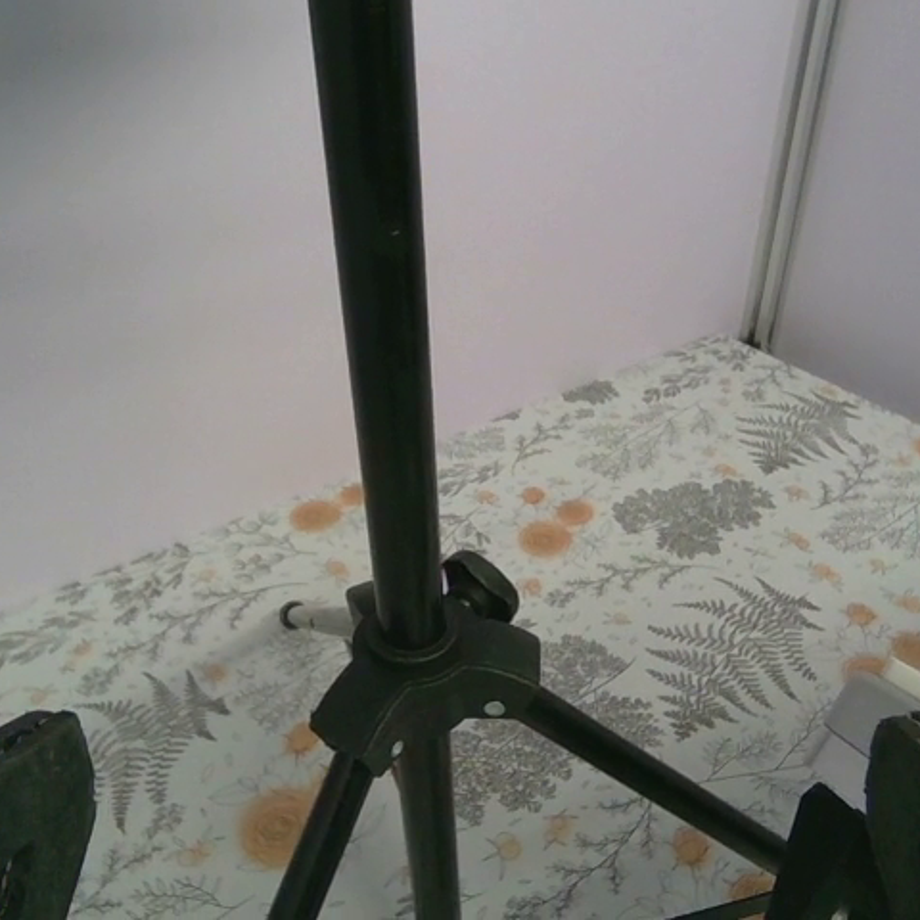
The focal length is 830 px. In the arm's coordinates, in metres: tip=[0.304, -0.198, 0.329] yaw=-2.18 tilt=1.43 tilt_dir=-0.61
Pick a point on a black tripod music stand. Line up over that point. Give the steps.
Black tripod music stand: pixel (441, 669)
Where the gripper would land: below the picture
Gap right in the picture ≈ -0.013 m
Gap up in the picture ≈ 0.101 m
Picture right, in the arm's axes = (cos(yaw), sin(yaw)) = (cos(-2.18), sin(-2.18)) = (-0.572, -0.820)
Picture up, in the arm's axes = (-sin(yaw), cos(yaw)) = (0.820, -0.572)
Move = gap right × picture right + gap up × picture up = -0.013 × (-0.572, -0.820) + 0.101 × (0.820, -0.572) = (0.090, -0.047) m
Target = tip + move = (0.304, -0.198) + (0.090, -0.047) = (0.394, -0.245) m
Distance to move = √(0.090² + (-0.047)²) = 0.102 m
Lined up to begin with (within 0.02 m)? 0.102 ≥ 0.02, so no
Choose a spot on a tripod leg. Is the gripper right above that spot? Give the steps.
Tripod leg: pixel (572, 729)
Where the gripper would land: below the picture
Gap right in the picture ≈ 0.025 m
Gap up in the picture ≈ 0.107 m
Picture right, in the arm's axes = (cos(yaw), sin(yaw)) = (cos(-2.18), sin(-2.18)) = (-0.572, -0.820)
Picture up, in the arm's axes = (-sin(yaw), cos(yaw)) = (0.820, -0.572)
Move = gap right × picture right + gap up × picture up = 0.025 × (-0.572, -0.820) + 0.107 × (0.820, -0.572) = (0.073, -0.082) m
Target = tip + move = (0.304, -0.198) + (0.073, -0.082) = (0.377, -0.280) m
Distance to move = √(0.073² + (-0.082)²) = 0.110 m
Lined up (within 0.02 m)? 0.110 ≥ 0.02, so no
